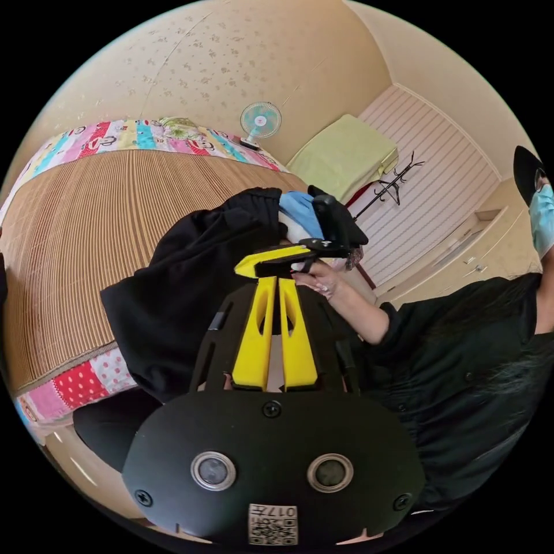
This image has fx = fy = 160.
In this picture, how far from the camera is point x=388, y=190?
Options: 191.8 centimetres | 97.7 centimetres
191.8 centimetres
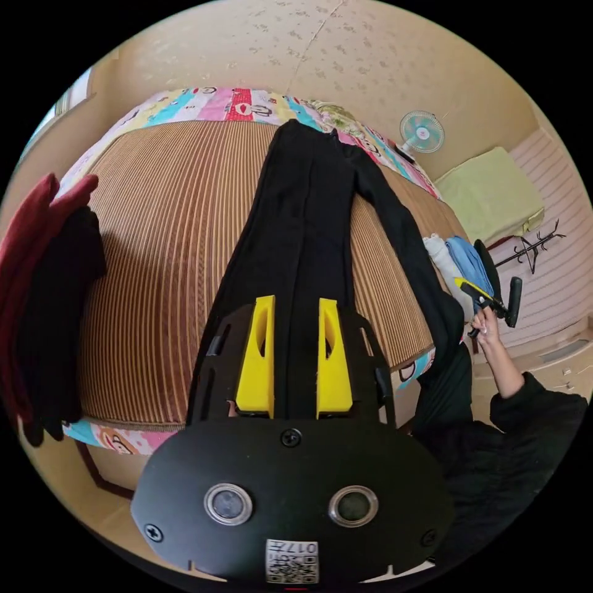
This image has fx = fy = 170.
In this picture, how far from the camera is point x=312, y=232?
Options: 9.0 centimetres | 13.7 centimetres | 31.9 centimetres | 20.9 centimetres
31.9 centimetres
